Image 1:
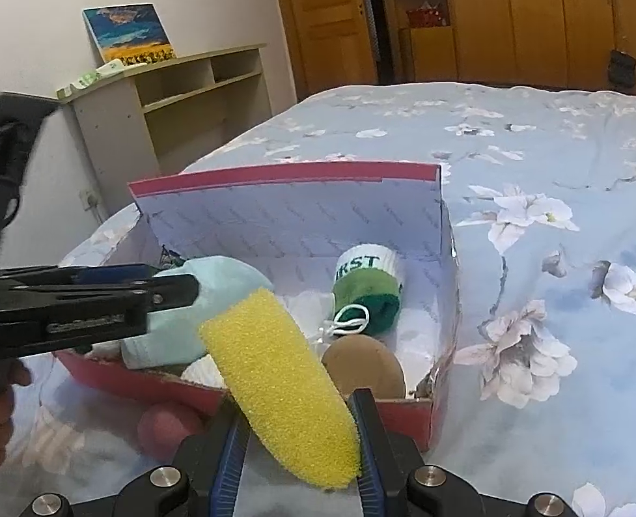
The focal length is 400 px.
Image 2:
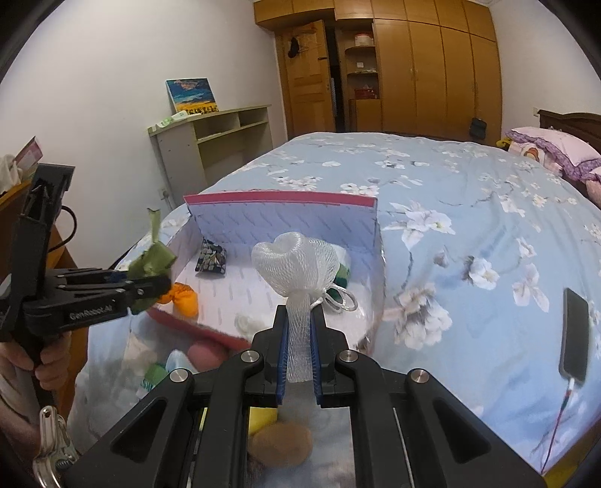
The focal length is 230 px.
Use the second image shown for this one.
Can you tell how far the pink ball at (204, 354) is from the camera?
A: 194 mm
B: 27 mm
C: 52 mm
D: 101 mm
A
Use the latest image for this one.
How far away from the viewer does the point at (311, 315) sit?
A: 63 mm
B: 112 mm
B
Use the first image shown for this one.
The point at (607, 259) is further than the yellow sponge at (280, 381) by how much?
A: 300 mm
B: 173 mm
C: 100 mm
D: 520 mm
B
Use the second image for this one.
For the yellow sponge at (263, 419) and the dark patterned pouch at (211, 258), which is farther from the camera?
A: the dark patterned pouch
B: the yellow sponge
A
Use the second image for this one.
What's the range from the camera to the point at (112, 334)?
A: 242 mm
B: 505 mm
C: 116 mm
A
